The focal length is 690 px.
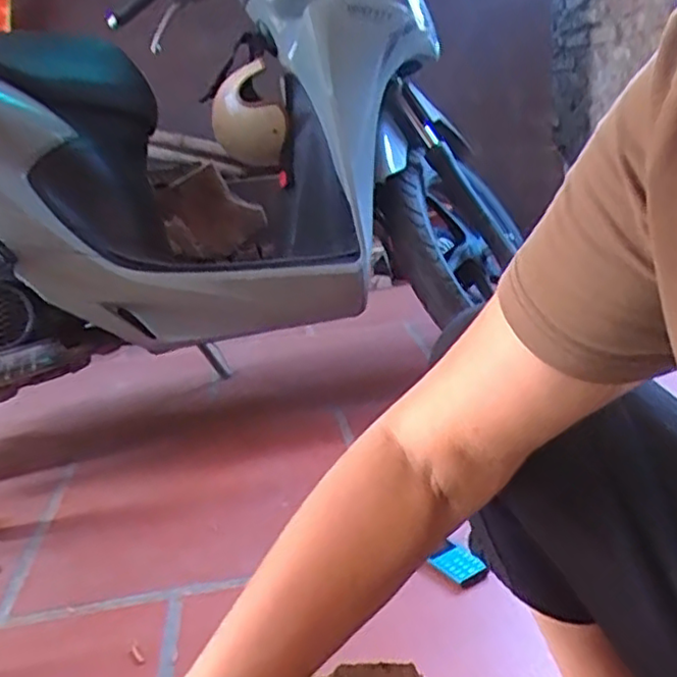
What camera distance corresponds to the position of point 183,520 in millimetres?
1104

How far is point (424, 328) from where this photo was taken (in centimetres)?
182.3

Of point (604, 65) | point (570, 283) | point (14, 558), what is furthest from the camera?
point (604, 65)

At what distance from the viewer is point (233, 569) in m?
1.00

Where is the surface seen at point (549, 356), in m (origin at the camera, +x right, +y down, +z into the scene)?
(0.094, 0.008, 0.310)

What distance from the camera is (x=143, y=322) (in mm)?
1170

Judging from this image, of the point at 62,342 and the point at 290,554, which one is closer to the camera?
the point at 290,554

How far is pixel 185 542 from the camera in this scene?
105.5cm

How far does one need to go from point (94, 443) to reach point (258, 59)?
2.890ft

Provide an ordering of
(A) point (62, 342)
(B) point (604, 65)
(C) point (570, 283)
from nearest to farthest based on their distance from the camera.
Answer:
(C) point (570, 283)
(A) point (62, 342)
(B) point (604, 65)

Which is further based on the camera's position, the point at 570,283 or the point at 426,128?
the point at 426,128

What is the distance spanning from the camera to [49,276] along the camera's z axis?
1.09m

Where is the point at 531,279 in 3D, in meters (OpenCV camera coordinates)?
(0.087, -0.027, 0.314)

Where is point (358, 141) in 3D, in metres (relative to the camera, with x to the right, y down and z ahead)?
(0.036, -0.356, 1.252)

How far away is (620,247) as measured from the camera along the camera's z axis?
28.0 cm

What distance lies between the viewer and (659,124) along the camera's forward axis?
9.75 inches

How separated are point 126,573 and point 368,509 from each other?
2.485ft

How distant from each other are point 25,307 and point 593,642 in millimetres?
989

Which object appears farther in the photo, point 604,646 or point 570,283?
point 604,646

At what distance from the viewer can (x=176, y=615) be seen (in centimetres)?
87.7

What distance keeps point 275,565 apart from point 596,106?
2.48 metres

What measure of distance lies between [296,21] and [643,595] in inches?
41.47

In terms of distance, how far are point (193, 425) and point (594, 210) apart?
1439 mm
